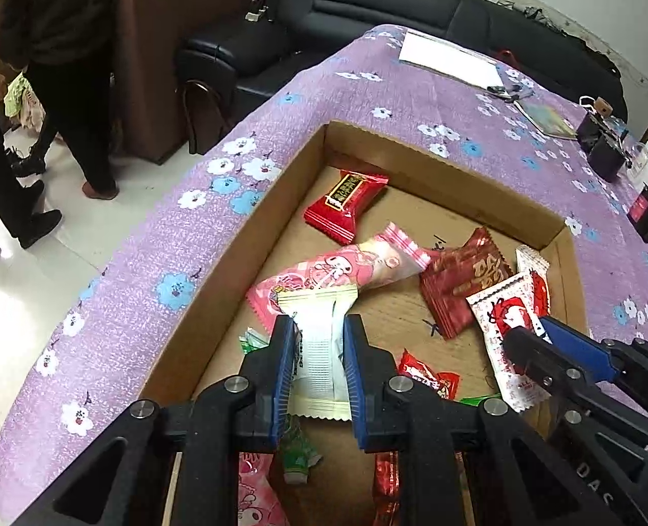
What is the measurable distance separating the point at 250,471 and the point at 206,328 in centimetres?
6.6

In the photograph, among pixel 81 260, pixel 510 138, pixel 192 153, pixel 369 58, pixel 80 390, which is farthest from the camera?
pixel 192 153

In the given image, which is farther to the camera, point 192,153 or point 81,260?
point 192,153

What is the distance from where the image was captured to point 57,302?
2.780 ft

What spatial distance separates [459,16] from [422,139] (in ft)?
4.050

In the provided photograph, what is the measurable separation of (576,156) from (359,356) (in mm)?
467

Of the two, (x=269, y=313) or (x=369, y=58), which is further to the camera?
(x=369, y=58)

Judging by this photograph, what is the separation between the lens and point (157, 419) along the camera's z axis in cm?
6.4

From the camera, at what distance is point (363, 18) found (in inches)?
41.54

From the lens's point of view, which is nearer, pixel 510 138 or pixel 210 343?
pixel 210 343

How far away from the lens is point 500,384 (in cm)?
13.6

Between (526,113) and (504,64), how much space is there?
0.207 meters

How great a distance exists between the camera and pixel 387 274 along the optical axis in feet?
0.530

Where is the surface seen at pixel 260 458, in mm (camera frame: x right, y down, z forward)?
(-23, 73, 100)

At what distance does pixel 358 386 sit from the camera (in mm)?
83

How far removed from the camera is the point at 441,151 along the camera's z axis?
258 mm

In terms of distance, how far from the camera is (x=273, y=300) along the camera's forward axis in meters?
0.151

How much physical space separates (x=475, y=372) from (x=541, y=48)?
1.534 meters

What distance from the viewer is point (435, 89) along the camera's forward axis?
1.119 ft

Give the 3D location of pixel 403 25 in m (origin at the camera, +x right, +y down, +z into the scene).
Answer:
(0.354, -1.016, 1.035)

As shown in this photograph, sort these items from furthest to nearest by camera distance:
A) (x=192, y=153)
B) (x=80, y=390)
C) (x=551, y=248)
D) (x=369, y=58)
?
(x=192, y=153) → (x=369, y=58) → (x=551, y=248) → (x=80, y=390)

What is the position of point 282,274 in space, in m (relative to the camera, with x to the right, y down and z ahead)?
(-0.022, 0.006, 0.163)

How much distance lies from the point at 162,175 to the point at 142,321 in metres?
1.306
